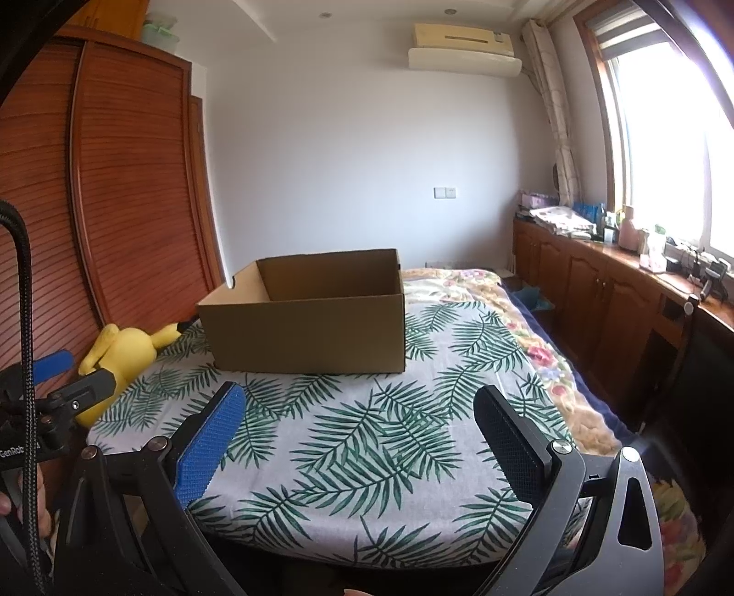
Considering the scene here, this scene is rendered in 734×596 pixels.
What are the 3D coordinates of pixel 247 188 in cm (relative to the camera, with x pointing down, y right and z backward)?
(-95.6, -93.4, -207.1)

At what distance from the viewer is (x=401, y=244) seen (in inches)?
86.04

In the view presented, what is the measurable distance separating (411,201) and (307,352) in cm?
191.5

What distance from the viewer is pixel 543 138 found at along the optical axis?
1660 mm

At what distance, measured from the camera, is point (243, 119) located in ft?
5.96

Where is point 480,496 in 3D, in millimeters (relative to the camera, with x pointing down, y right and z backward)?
(178, 112, -199)

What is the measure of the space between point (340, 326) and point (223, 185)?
230.1cm

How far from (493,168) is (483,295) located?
4.285ft

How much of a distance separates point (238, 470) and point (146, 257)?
40.66 inches

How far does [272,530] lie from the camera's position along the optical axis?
0.603 ft

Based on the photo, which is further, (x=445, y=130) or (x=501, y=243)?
(x=501, y=243)

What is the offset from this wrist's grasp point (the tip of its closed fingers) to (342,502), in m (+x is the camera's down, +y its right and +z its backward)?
(0.147, -0.017, -0.086)

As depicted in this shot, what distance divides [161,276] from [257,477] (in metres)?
1.08

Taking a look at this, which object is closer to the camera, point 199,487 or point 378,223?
point 199,487

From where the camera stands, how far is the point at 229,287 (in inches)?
18.89

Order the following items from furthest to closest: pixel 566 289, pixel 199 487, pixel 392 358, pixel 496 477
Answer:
pixel 566 289 → pixel 392 358 → pixel 496 477 → pixel 199 487

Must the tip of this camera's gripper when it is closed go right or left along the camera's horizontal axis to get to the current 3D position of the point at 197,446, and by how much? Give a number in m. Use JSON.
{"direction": "left", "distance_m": 0.051}

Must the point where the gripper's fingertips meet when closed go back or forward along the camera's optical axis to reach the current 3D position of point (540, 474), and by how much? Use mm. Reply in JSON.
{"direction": "back", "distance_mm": 74}

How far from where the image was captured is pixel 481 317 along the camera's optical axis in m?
0.51

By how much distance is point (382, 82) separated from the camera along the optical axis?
164.8cm

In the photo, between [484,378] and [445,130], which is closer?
[484,378]

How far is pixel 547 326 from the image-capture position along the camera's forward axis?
1.50 meters

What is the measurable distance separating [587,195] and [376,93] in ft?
5.58

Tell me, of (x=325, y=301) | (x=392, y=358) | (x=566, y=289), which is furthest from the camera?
(x=566, y=289)

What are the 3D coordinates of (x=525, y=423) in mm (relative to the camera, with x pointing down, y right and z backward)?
(39, 54, -74)

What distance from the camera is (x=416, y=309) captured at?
0.56 meters

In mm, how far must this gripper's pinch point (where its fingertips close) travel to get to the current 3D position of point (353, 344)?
243
